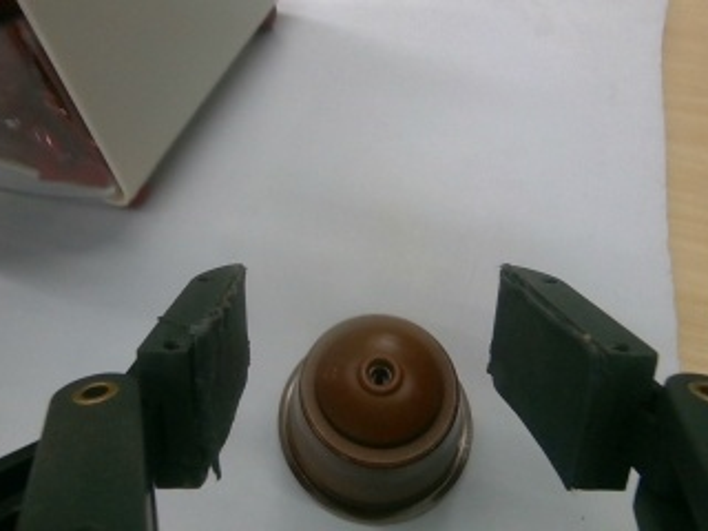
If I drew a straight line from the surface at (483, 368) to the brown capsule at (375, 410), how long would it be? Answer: ~5.5 centimeters
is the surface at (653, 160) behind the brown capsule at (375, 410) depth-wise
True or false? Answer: true
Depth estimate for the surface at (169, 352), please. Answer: ~6.7 centimeters
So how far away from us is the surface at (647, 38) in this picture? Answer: ~24.5 centimeters
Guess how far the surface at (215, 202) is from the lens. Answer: ~18.1 centimeters
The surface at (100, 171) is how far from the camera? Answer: ~14.6 centimeters
